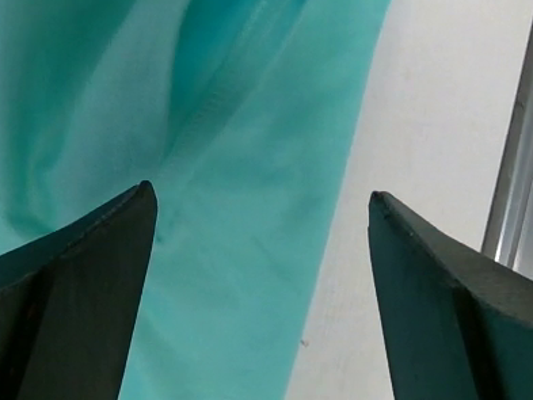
Prompt: On which side, left or right, of the fingers is the fabric at <76, 31>?
Response: left

Prompt: how far till the fingertips are even with the fabric at <76, 31>
[centimetres] Don't use digits.
Response: eight centimetres

